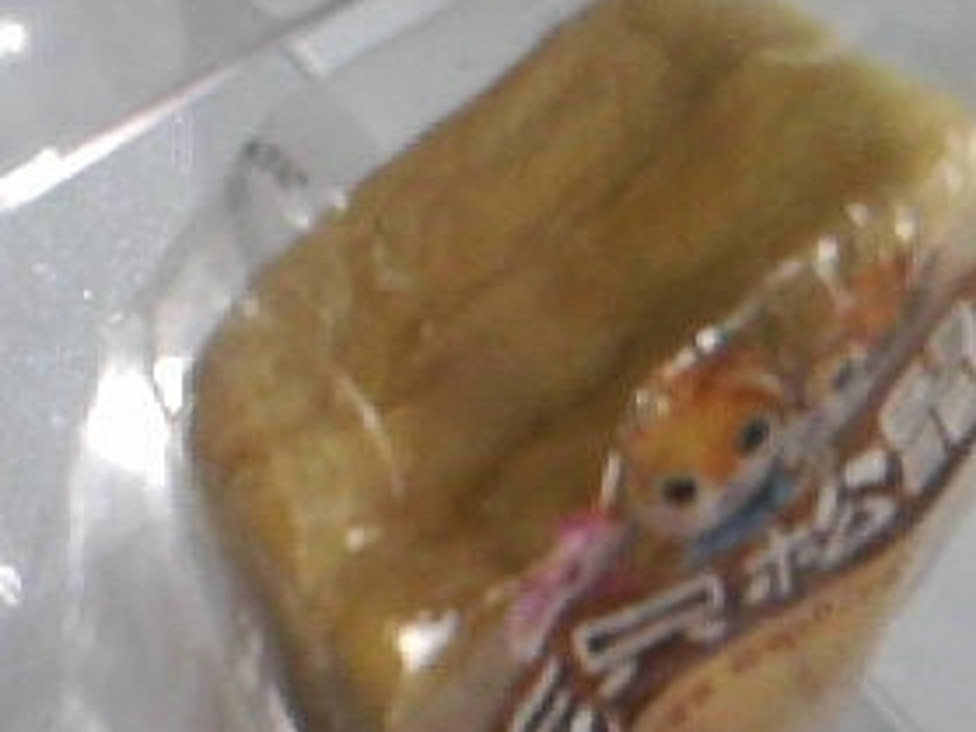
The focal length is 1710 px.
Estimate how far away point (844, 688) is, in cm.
16.8
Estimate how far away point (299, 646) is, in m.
0.13
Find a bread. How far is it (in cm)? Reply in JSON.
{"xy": [582, 351], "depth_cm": 13.0}
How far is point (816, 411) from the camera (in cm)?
13.0
